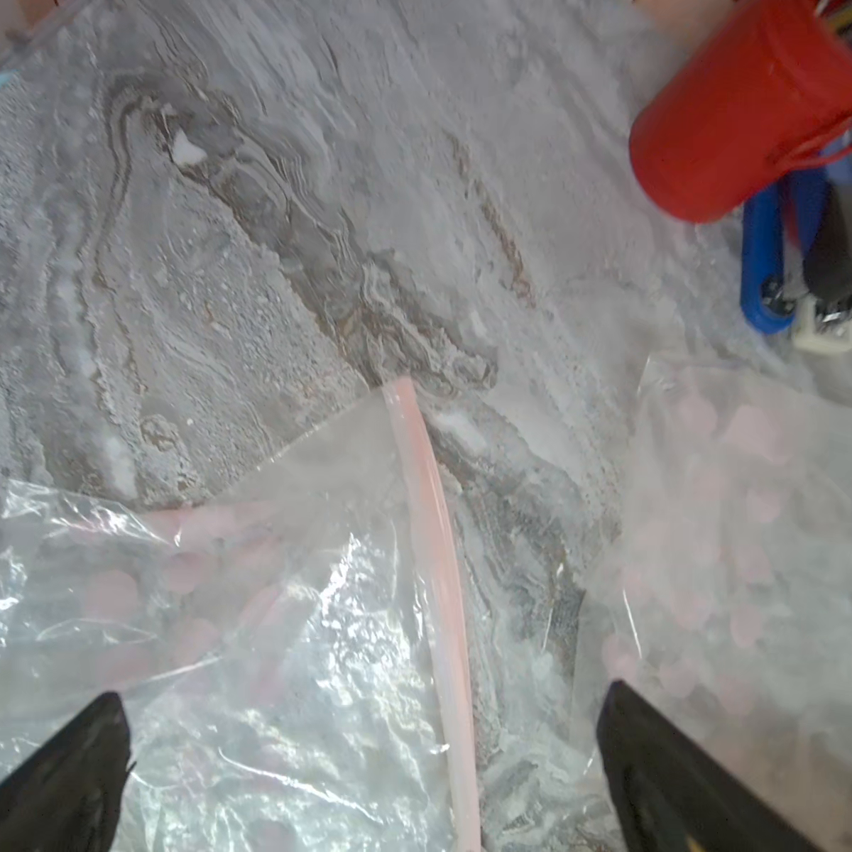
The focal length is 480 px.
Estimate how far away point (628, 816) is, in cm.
8.4
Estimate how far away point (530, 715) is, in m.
0.267
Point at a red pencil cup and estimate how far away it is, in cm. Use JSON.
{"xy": [774, 86], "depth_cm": 23.6}
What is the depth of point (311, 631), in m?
0.256
